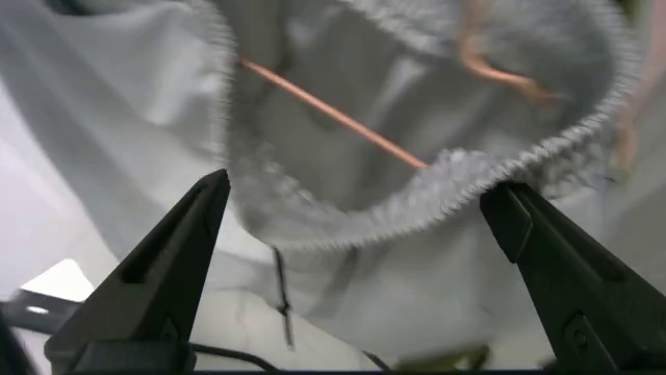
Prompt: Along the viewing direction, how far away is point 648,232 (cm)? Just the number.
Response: 92.1

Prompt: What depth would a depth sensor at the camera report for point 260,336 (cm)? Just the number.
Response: 102.1

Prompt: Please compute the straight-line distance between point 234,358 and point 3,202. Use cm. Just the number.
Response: 101.3

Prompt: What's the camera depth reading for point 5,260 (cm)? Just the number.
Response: 104.4

